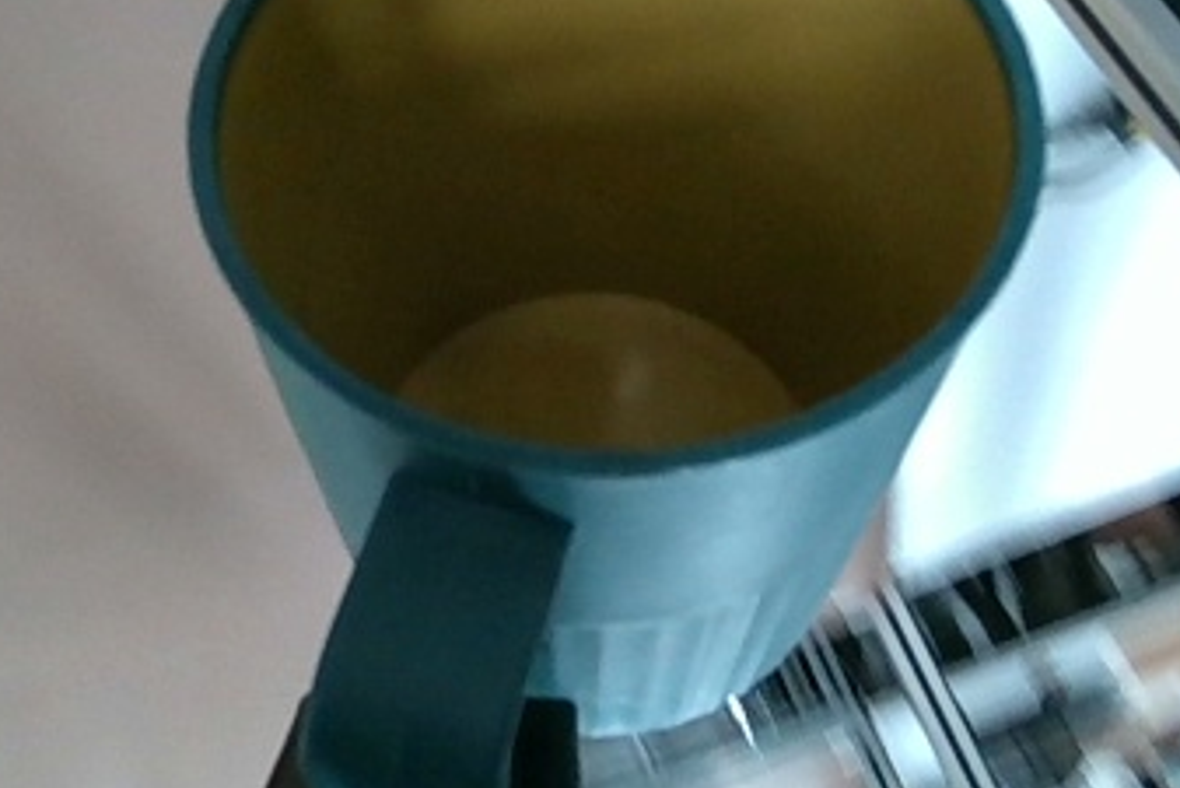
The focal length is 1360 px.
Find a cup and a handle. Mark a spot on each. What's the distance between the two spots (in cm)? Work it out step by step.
Cup: pixel (614, 131), depth: about 19.4 cm
Handle: pixel (442, 621), depth: about 12.1 cm
Difference across the image: about 5.7 cm
Depth difference = 19.4 - 12.1 = 7.3 cm
Straight-line distance = sqrt(difference across the image^2 + depth difference^2) = sqrt(5.7^2 + 7.3^2) = 9.3 cm
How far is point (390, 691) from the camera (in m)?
0.118
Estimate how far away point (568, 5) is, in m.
0.177
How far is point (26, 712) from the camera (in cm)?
118.3
